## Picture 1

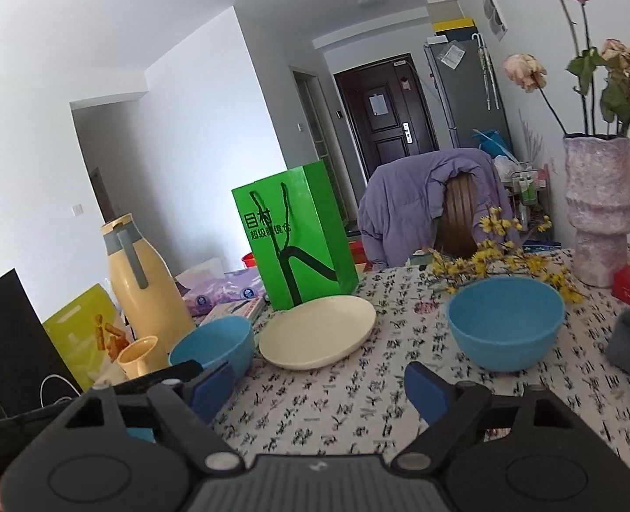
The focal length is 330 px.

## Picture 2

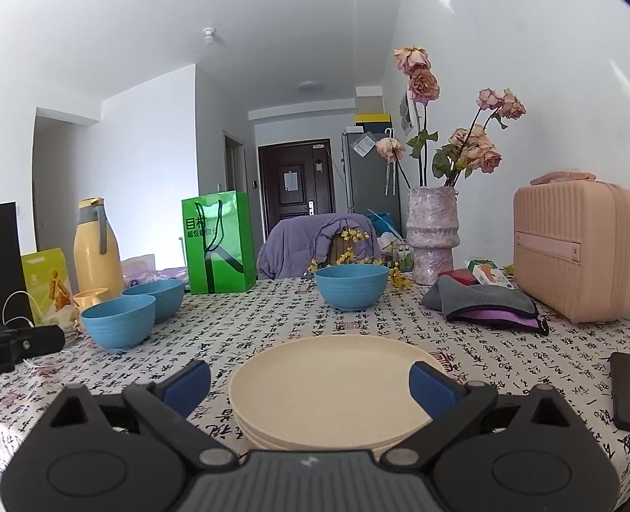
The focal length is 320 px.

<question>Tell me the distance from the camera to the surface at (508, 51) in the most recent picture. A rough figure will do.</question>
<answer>27 inches</answer>
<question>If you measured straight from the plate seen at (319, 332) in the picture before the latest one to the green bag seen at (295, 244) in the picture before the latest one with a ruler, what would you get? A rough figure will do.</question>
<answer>7 inches</answer>
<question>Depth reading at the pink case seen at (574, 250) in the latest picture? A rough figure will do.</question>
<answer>15 inches</answer>
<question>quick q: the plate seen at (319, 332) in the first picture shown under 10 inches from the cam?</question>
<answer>Nope</answer>
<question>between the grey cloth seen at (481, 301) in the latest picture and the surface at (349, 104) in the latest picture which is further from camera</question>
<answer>The surface at (349, 104) in the latest picture</answer>
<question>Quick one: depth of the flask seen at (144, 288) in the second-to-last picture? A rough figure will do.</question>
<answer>24 inches</answer>
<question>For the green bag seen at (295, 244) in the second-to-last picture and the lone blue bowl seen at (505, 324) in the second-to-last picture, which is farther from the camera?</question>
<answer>The green bag</answer>
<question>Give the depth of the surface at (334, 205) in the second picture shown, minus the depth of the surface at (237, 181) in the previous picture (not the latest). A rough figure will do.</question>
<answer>79 inches</answer>
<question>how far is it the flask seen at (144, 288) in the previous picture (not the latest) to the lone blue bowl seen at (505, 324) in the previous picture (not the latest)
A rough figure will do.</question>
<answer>25 inches</answer>
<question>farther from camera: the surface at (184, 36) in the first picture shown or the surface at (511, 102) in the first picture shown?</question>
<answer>The surface at (184, 36) in the first picture shown</answer>
